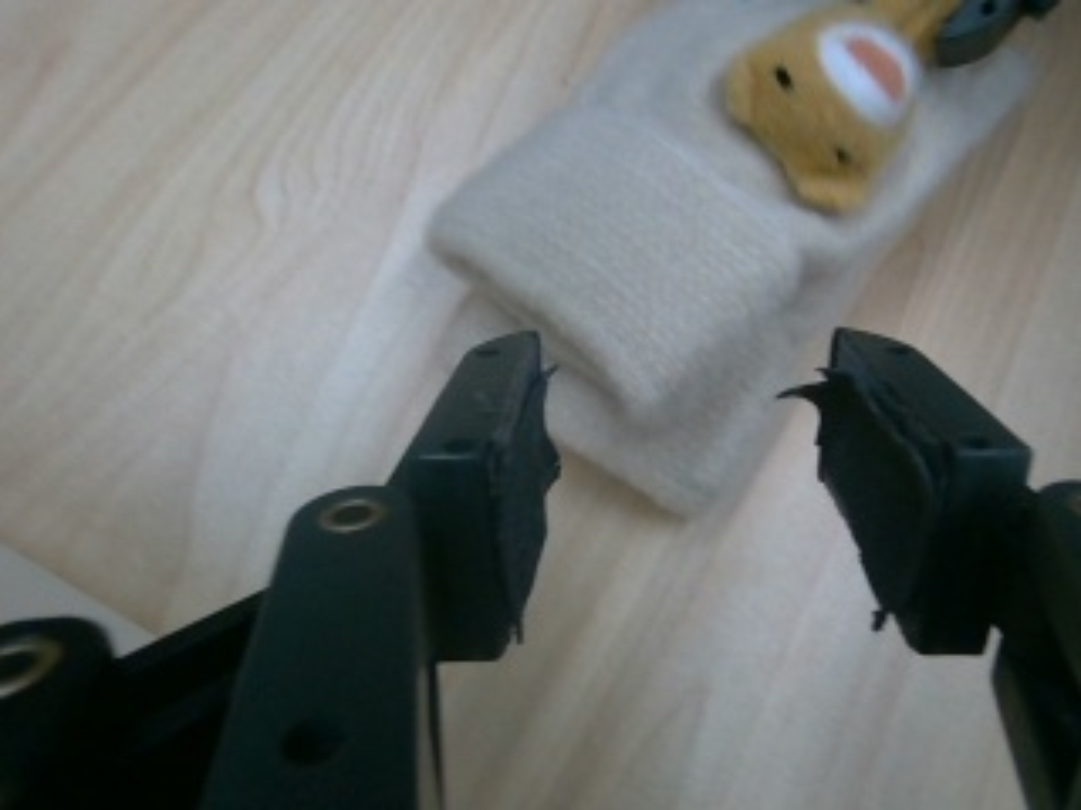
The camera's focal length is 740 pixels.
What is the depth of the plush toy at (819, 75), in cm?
16.3
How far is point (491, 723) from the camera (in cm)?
15.5
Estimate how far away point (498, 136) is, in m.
0.208
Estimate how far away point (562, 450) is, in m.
0.179
